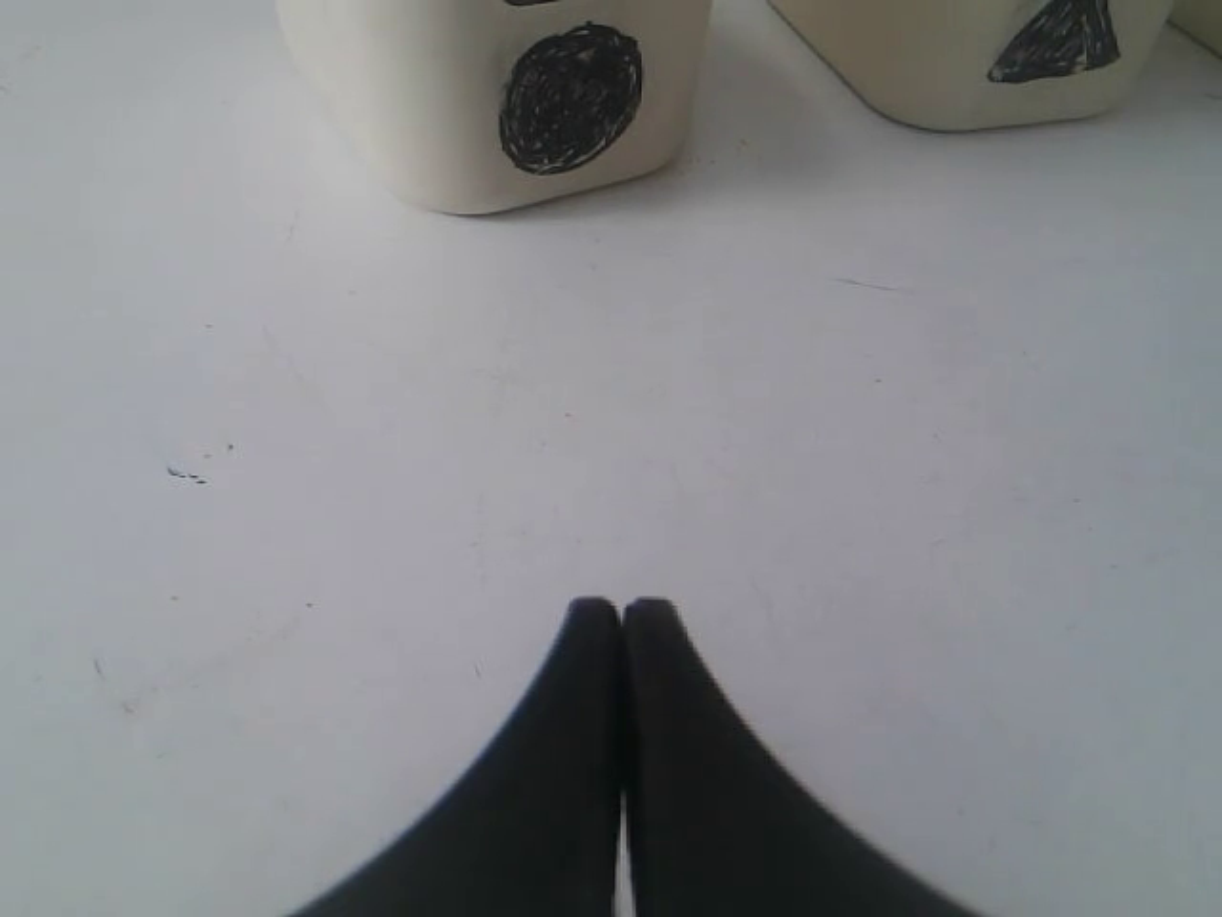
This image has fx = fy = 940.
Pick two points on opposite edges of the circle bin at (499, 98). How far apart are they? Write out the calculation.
Actual span ≈ 16.0 cm
Edges: (333, 107), (690, 107)
Span in the image = 690 - 333 = 357 px
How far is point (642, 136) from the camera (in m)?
0.42
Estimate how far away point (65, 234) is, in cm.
39.6
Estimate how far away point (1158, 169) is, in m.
0.48
